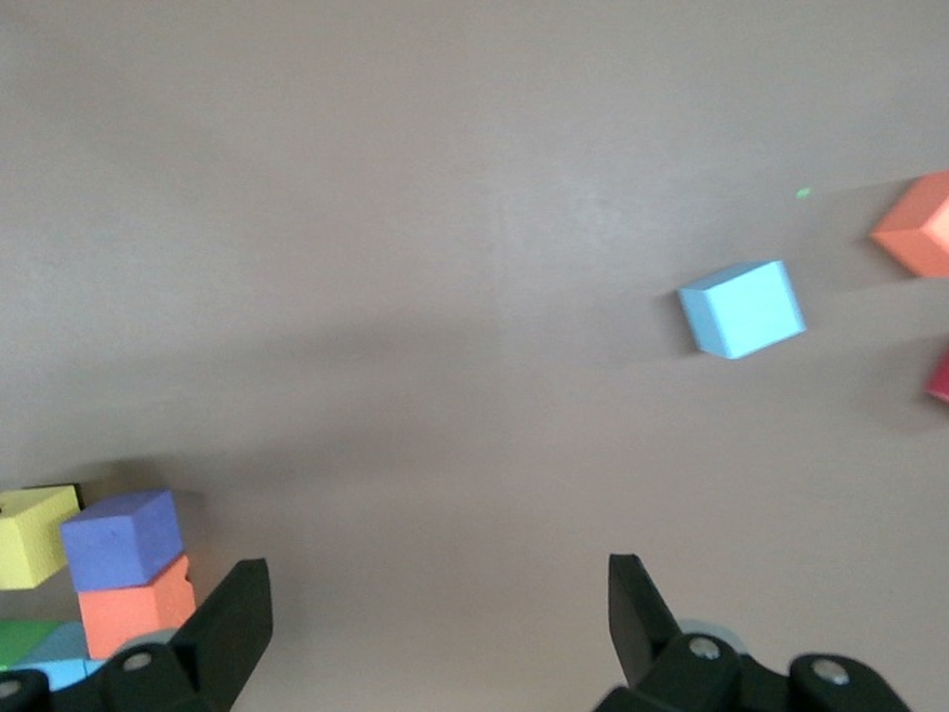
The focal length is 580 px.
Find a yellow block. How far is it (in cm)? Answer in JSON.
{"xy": [34, 533], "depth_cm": 46.7}
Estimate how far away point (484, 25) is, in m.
0.457
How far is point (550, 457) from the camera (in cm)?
50.8
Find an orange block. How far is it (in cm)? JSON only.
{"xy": [134, 611], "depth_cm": 46.1}
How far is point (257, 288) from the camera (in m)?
0.486
